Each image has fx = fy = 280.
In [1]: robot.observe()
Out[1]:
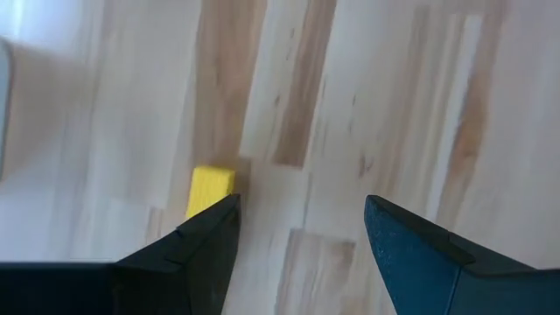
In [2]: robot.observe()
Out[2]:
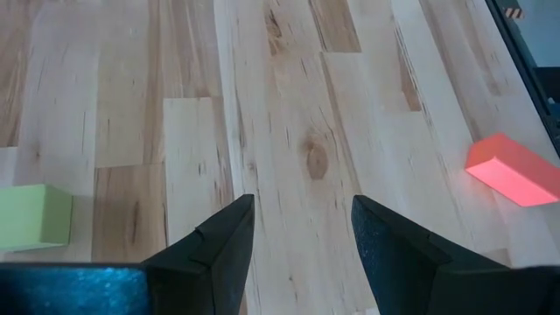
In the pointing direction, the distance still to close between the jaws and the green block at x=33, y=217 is 2.6 centimeters.
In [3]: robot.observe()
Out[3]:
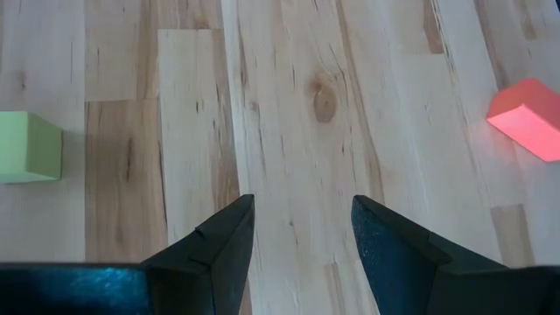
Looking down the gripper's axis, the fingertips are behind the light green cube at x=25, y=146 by 3.1 centimeters.
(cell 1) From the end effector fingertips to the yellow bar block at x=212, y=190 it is 8.6 centimeters.
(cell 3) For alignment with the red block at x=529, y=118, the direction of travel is right.
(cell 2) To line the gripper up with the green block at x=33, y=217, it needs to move 13.6 centimeters left.
